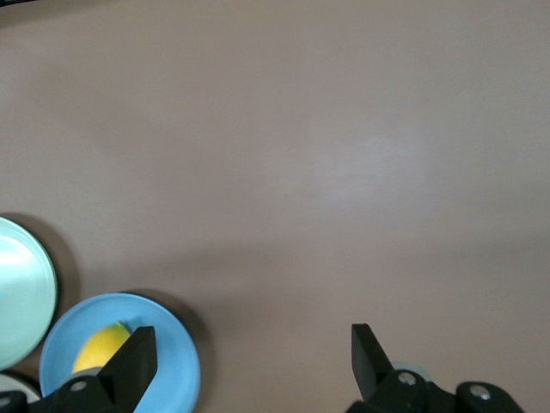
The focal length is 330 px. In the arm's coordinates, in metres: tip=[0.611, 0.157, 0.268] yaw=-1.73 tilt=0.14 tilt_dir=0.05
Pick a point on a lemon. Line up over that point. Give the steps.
Lemon: pixel (101, 346)
Going straight down, the gripper lands at: (273, 259)
Error right in the image ~ -0.196 m
Error up in the image ~ -0.092 m
Image right, in the arm's axes = (cos(yaw), sin(yaw)) = (cos(-1.73), sin(-1.73)) = (-0.159, -0.987)
Image up, in the arm's axes = (-sin(yaw), cos(yaw)) = (0.987, -0.159)
Move = error right * image right + error up * image up = -0.196 * (-0.159, -0.987) + (-0.092) * (0.987, -0.159) = (-0.060, 0.208) m
Goal = tip + move = (0.611, 0.157) + (-0.060, 0.208) = (0.551, 0.365) m
Distance to move = sqrt((-0.060)**2 + 0.208**2) = 0.216 m
Already lined up (within 0.02 m)? 0.216 >= 0.02, so no
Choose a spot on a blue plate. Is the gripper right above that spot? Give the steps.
Blue plate: pixel (173, 391)
Going straight down, the gripper lands at: (273, 259)
Error right in the image ~ -0.127 m
Error up in the image ~ -0.163 m
Image right, in the arm's axes = (cos(yaw), sin(yaw)) = (cos(-1.73), sin(-1.73)) = (-0.159, -0.987)
Image up, in the arm's axes = (-sin(yaw), cos(yaw)) = (0.987, -0.159)
Move = error right * image right + error up * image up = -0.127 * (-0.159, -0.987) + (-0.163) * (0.987, -0.159) = (-0.141, 0.151) m
Goal = tip + move = (0.611, 0.157) + (-0.141, 0.151) = (0.470, 0.308) m
Distance to move = sqrt((-0.141)**2 + 0.151**2) = 0.207 m
Lined up (within 0.02 m)? 0.207 >= 0.02, so no
